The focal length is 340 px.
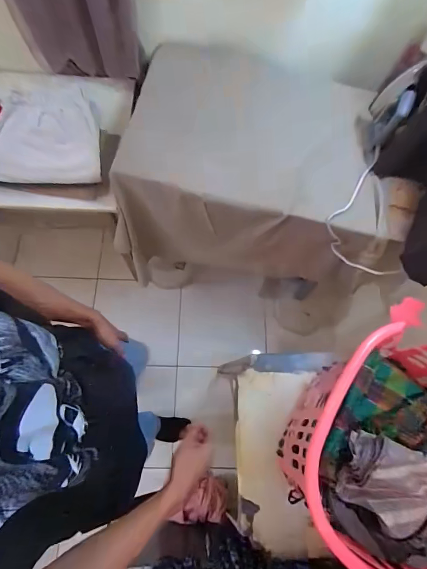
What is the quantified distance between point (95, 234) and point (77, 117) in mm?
739

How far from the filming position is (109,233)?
160.3 centimetres

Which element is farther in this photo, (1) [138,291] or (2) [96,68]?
(1) [138,291]

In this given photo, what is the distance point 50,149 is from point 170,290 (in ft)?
2.740

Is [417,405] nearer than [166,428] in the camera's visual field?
Yes

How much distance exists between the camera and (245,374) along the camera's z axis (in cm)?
105.2

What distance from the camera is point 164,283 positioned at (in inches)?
63.52

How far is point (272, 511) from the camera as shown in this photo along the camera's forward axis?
92.0 centimetres

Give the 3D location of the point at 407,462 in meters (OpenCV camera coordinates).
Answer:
(0.348, 0.320, 0.599)

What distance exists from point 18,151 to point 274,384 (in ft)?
3.228

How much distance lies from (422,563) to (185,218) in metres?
0.908

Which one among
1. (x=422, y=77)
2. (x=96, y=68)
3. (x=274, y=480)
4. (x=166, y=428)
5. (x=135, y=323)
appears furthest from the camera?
(x=135, y=323)

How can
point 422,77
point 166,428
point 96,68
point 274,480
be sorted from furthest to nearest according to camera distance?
point 166,428 → point 96,68 → point 274,480 → point 422,77

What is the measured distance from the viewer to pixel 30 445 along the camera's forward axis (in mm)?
327

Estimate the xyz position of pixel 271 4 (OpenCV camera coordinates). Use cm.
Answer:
(16.1, -77.2, 93.7)

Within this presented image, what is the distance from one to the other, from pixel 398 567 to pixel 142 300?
1289 millimetres

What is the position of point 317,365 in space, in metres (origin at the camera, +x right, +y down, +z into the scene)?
(0.319, 0.249, 1.027)

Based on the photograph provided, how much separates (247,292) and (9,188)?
0.979 m

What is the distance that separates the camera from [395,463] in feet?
1.978

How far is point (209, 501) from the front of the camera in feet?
4.064

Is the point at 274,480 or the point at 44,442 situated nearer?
the point at 44,442

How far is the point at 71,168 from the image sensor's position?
0.910 metres

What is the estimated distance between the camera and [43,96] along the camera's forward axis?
942 mm
